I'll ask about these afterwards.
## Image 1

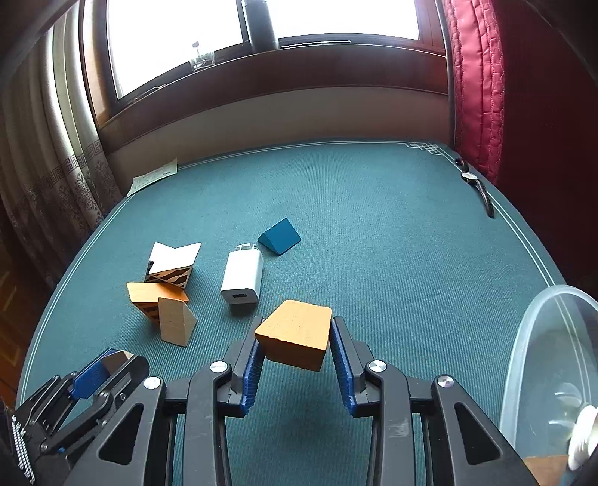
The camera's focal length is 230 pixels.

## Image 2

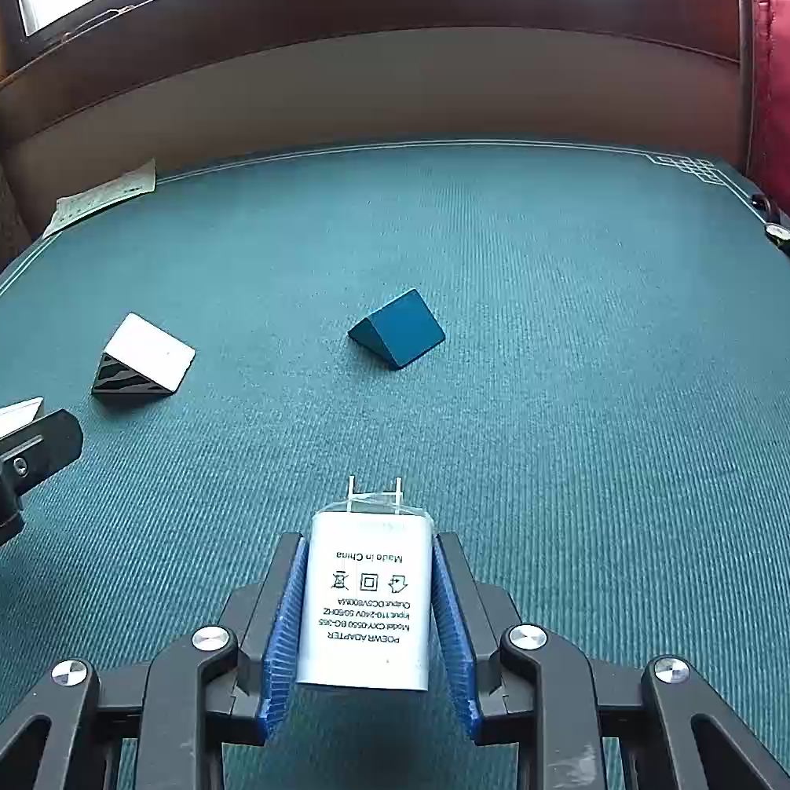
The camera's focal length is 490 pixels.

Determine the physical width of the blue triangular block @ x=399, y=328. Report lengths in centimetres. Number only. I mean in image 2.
3.4
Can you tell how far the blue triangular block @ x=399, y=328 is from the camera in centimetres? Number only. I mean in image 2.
21.1
